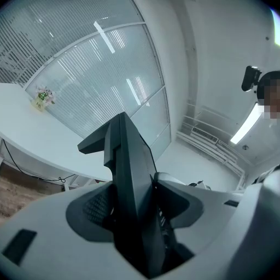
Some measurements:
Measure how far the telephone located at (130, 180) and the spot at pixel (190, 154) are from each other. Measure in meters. 3.14
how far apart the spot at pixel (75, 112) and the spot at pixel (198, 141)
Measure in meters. 3.06
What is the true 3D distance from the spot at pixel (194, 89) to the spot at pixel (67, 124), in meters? 2.90
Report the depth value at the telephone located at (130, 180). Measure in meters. 0.07
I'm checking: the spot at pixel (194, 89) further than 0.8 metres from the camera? Yes
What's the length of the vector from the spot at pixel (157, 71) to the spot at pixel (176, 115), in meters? 1.42
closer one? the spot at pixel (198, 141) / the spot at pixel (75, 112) spot at pixel (75, 112)
